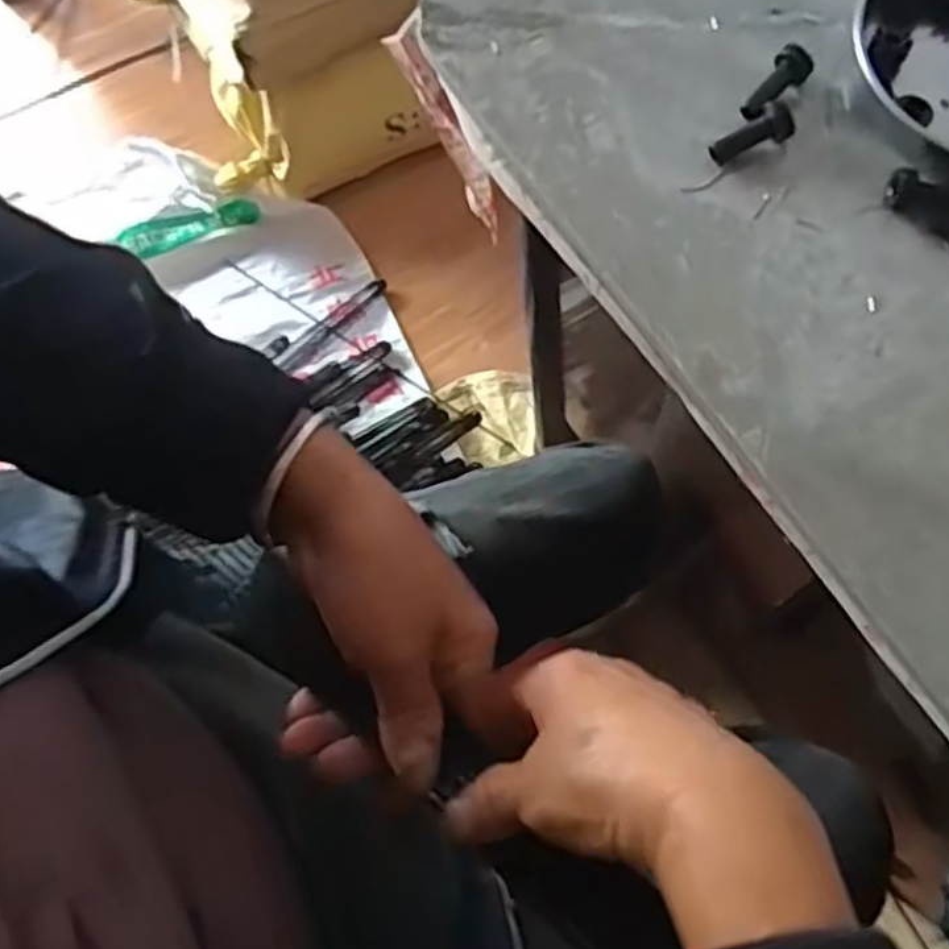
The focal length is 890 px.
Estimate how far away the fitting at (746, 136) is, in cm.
40.3
